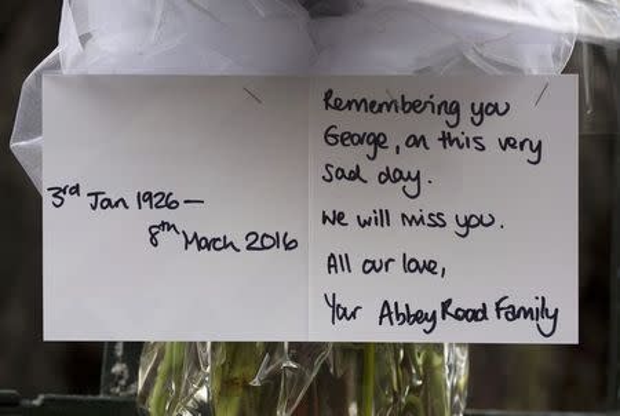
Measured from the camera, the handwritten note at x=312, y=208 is 870 mm away.
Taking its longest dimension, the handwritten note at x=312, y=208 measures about 258 mm.
